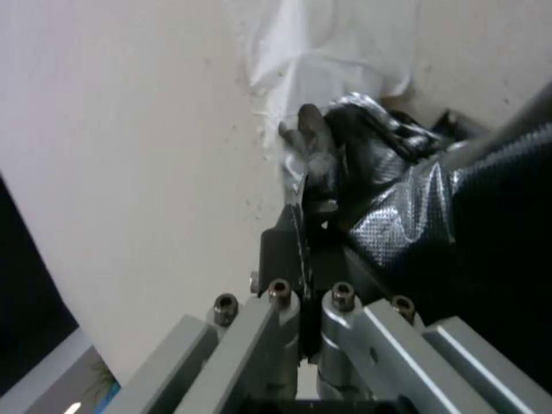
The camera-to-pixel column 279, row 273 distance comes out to 4.3 inches.
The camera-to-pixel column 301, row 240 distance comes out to 4.8 inches.
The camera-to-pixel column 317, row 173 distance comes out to 5.3 inches.
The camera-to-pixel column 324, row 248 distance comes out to 4.8 inches.
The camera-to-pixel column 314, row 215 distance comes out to 5.1 inches.
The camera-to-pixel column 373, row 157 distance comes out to 5.2 inches.
